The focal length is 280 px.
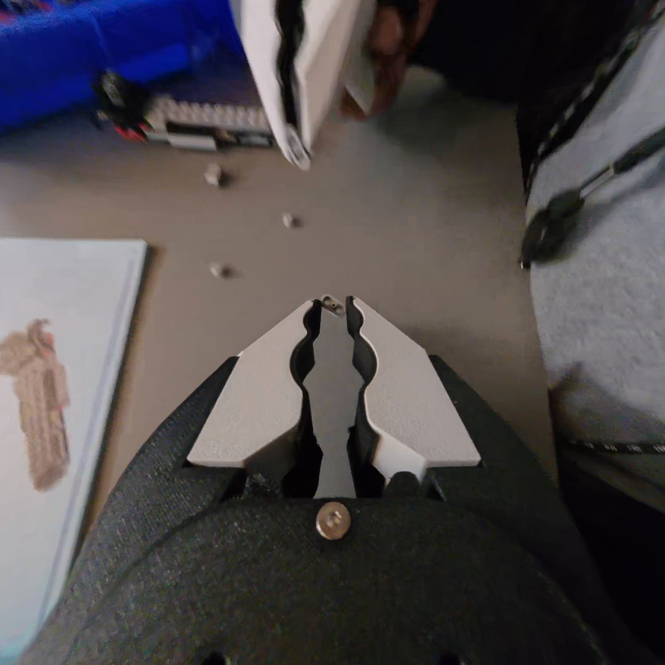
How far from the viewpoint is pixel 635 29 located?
0.585ft

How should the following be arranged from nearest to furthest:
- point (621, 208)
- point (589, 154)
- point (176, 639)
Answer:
1. point (176, 639)
2. point (621, 208)
3. point (589, 154)

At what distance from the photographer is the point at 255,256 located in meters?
0.186

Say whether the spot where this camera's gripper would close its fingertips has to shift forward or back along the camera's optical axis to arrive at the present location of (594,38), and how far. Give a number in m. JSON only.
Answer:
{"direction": "forward", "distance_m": 0.065}

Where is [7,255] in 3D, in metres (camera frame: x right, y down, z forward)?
(-0.196, -0.046, 0.168)

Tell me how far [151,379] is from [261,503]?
0.132m

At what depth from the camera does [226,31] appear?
0.233 m

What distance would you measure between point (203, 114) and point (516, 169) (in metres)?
0.256

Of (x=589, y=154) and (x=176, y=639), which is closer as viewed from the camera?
(x=176, y=639)

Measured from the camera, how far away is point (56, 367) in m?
0.148

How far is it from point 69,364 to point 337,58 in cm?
19.6

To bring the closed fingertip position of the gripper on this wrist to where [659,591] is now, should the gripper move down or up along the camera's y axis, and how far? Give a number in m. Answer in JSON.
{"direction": "down", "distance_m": 0.125}

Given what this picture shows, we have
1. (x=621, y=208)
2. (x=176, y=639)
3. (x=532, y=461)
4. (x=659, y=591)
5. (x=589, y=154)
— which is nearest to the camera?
(x=176, y=639)

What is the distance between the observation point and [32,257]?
169mm

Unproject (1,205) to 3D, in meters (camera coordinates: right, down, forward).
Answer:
(-0.214, -0.082, 0.180)

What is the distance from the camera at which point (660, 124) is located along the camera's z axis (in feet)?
0.452

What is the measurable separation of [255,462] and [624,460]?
17.7 centimetres

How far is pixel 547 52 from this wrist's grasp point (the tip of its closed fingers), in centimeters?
29.2

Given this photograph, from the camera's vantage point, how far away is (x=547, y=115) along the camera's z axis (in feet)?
0.782

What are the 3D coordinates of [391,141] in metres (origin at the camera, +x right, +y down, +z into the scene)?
(0.051, -0.163, 0.238)

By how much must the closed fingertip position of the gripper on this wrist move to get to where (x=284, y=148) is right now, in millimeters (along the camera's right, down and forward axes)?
(-23, -70, -21)

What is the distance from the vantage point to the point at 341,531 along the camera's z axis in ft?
0.168

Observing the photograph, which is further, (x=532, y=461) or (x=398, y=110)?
(x=398, y=110)

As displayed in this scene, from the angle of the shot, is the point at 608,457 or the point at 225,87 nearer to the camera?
the point at 608,457

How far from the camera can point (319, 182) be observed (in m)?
0.214

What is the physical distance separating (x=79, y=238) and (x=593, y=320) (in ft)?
1.008

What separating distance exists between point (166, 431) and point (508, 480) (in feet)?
0.266
